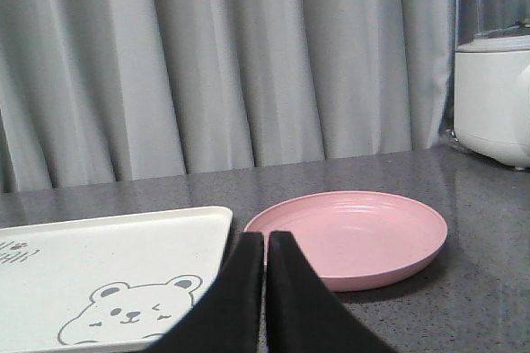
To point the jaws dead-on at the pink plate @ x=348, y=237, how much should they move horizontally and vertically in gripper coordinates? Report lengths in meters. right by 0.090, then down by 0.182
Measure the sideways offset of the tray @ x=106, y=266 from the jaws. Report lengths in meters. left by 0.168
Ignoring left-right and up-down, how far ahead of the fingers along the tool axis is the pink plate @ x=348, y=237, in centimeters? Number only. 30.7
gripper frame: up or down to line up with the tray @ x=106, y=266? down
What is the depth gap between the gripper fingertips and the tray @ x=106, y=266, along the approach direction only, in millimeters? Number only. 306
